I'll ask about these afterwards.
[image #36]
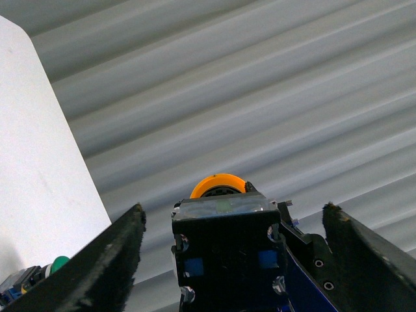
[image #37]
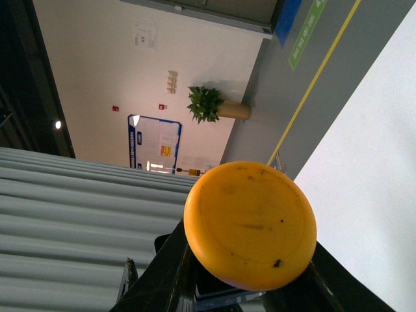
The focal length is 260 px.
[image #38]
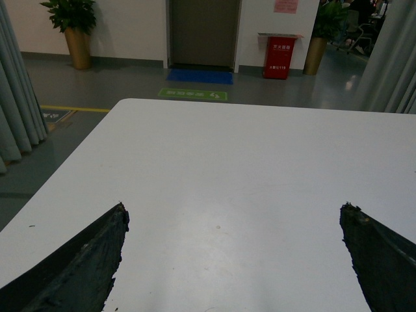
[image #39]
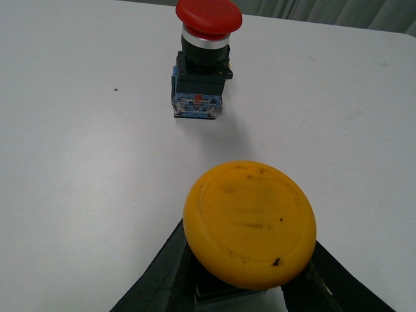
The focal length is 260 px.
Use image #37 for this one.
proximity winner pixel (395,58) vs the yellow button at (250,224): The yellow button at (250,224).
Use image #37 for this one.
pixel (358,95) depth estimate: 45.6 cm.
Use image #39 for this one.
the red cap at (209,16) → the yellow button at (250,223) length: 11.6 cm.
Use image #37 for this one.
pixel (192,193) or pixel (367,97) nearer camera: Pixel (192,193).
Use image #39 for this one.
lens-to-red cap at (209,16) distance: 13.6 cm.
